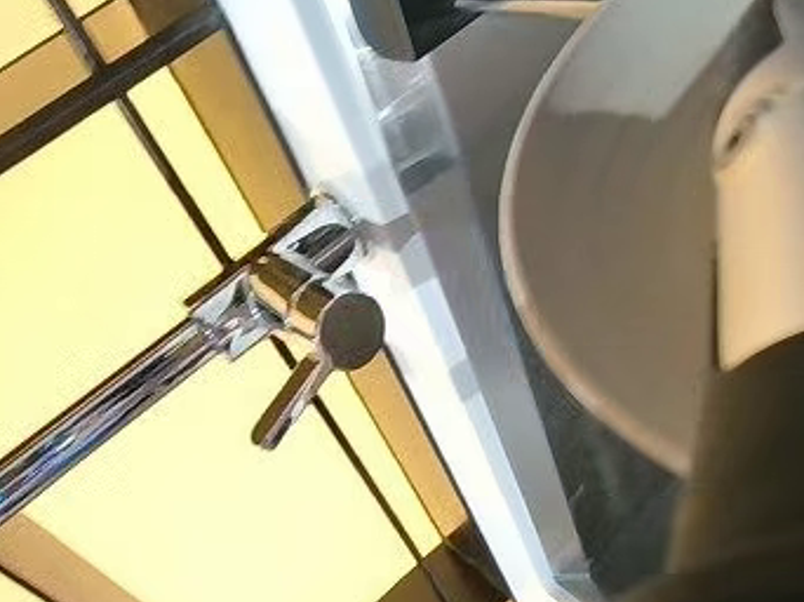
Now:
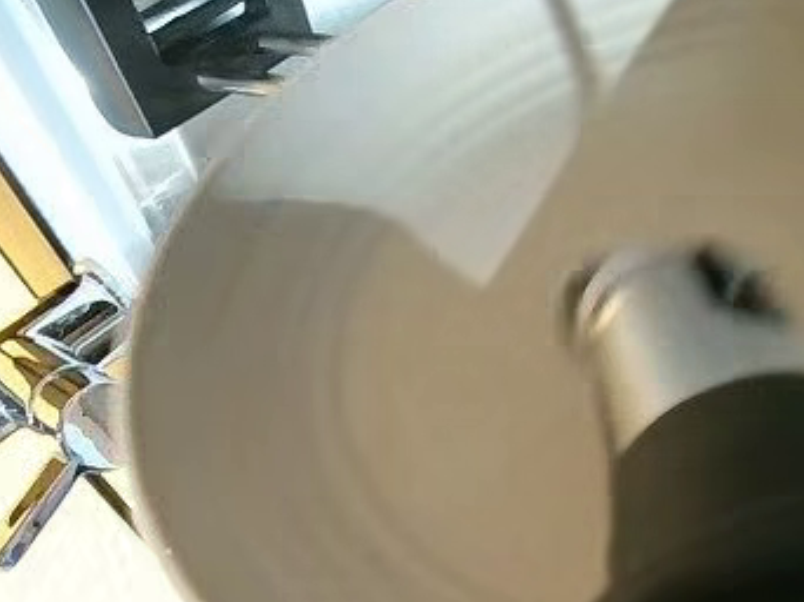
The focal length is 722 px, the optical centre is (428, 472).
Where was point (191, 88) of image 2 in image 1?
[449, 10]
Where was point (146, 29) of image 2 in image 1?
out of view
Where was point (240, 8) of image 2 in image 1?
out of view
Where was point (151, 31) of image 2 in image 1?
out of view
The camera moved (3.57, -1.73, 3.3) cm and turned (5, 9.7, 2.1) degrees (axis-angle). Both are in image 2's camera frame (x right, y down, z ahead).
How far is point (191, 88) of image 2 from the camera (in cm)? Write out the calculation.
In image 1: (449, 10)
Lens distortion: small
With the camera's turn undone = (449, 10) rotated by (-5, -9.7, -2.1) degrees = (313, 92)
Disparity in x = 313 - 191 = 122 px
Pixels from centre = 313 - 428 = -115 px
Depth = (focal length × move right - pixels from centre × move ahead) / disparity = (722 × 3.57 - (-115) × 3.3) / 122 = (2577.54 - (-379.5)) / 122 = 2957.04 / 122 = 24.2 cm
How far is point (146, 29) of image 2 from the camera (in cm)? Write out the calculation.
In image 1: out of view, so can't triangulate
Estimated depth ≈ 23.9 cm
